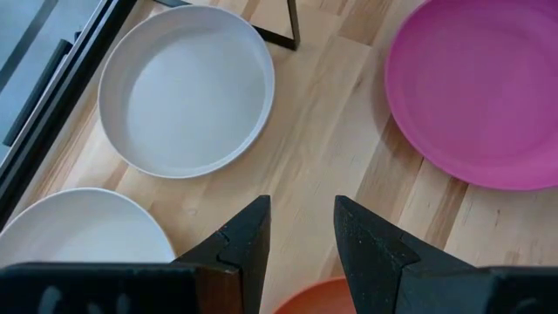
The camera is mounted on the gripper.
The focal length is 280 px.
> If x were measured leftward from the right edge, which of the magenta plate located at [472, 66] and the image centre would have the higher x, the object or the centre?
The centre.
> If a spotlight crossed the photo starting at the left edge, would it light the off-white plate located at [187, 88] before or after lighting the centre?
Before.
